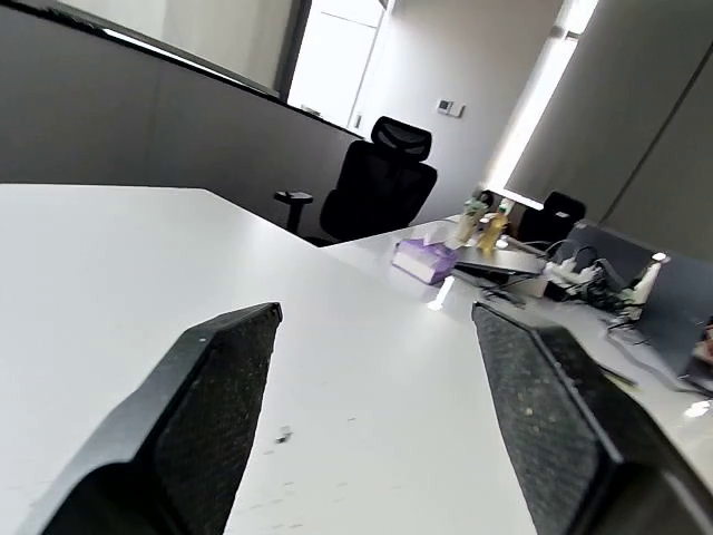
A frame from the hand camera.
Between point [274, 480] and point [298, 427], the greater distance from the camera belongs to point [298, 427].
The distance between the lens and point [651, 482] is 4.4 centimetres.
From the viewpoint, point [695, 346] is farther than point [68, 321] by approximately 44.7 centimetres.
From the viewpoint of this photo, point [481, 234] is 117.2 centimetres away.
